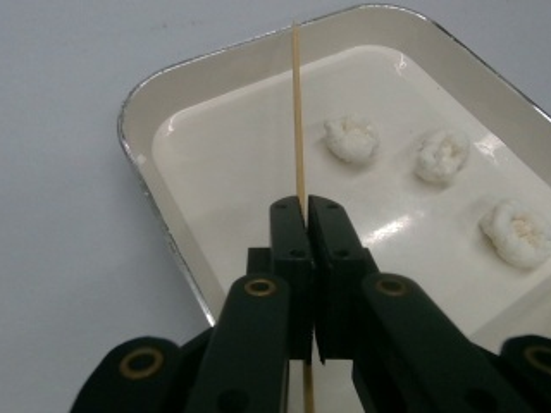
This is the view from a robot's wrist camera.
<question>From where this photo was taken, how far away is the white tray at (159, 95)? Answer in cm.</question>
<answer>14.5</answer>
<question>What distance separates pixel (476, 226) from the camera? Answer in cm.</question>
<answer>14.1</answer>
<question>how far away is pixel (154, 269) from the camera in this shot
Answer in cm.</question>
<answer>12.4</answer>
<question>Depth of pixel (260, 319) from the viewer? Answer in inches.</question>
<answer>2.4</answer>
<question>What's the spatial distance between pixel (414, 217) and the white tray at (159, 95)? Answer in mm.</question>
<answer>109</answer>
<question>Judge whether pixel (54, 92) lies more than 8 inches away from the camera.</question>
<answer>No.</answer>
